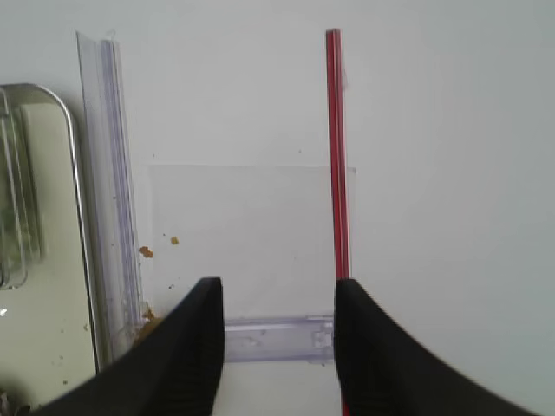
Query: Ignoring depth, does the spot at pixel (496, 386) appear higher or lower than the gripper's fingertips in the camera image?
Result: Lower
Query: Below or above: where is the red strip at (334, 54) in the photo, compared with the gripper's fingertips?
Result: Above
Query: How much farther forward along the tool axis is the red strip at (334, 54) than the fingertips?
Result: 8.8 in
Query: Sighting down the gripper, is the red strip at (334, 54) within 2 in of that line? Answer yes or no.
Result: No
